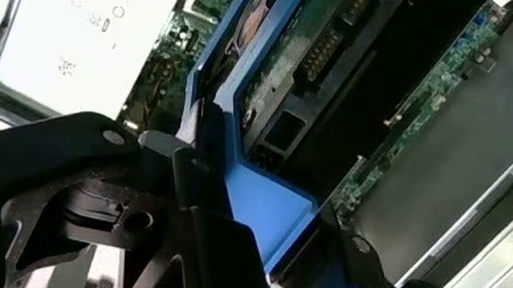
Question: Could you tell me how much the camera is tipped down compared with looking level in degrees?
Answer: approx. 64°

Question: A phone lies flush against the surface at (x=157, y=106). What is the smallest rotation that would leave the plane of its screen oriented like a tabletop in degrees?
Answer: approx. 13°

